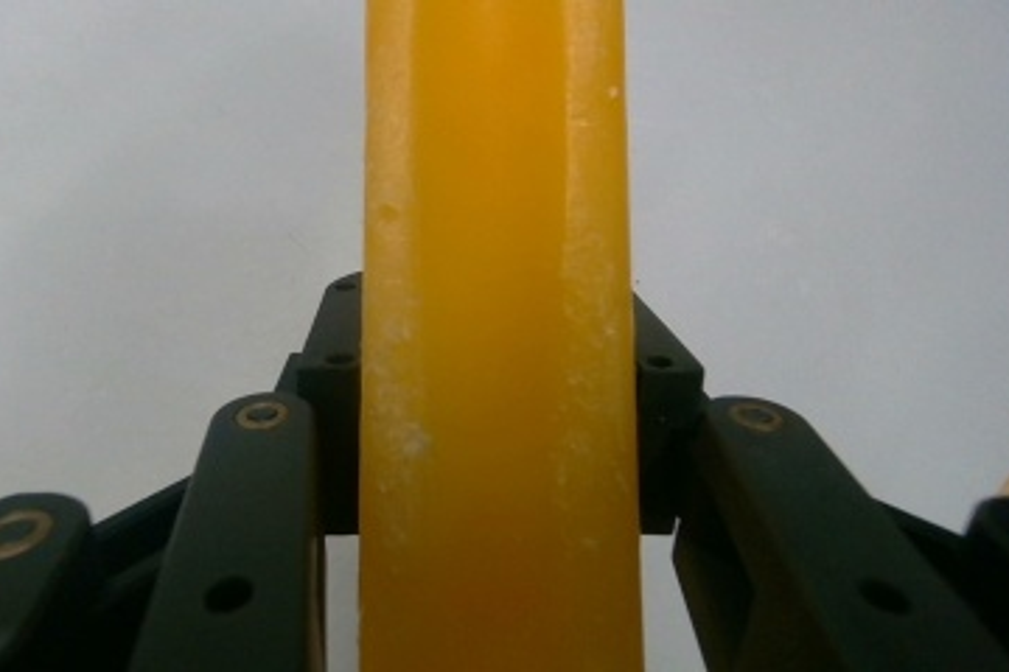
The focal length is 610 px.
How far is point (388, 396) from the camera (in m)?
0.074
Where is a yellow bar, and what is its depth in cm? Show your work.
Pixel: (497, 424)
Opposite edges: (365, 336), (632, 336)
Apparent size = 632 - 365 = 267 px
Actual size ≈ 3.3 cm
Distance from the camera = focal length · actual size / apparent size = 610 · 3.3 / 267 = 7.5 cm
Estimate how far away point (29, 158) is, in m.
0.180
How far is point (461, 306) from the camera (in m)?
0.074
